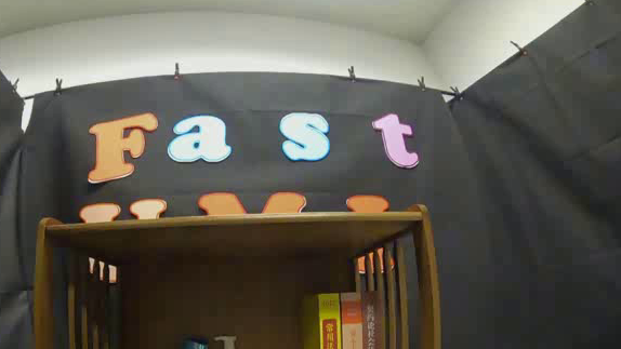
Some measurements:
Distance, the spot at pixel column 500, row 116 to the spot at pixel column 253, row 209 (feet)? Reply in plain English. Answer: Close to 4.6 ft.
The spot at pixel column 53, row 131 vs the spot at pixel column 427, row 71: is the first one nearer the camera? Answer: yep
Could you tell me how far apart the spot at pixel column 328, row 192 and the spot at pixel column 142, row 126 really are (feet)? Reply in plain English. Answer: About 3.0 ft.
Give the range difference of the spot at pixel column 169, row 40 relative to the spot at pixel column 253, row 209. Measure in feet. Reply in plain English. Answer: The spot at pixel column 169, row 40 is farther by 2.7 ft.
